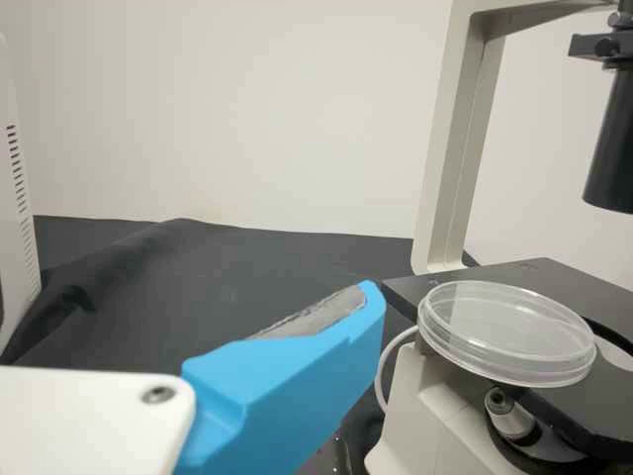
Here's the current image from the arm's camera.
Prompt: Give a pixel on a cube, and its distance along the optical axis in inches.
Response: I don't see the cube anywhere in the frame.

